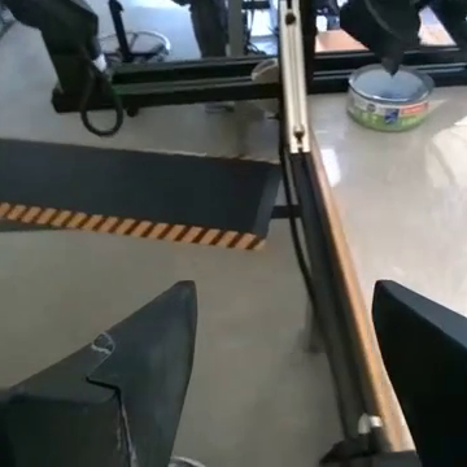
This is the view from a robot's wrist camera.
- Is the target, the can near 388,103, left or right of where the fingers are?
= right
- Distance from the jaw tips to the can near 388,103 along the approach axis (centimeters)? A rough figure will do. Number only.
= 35
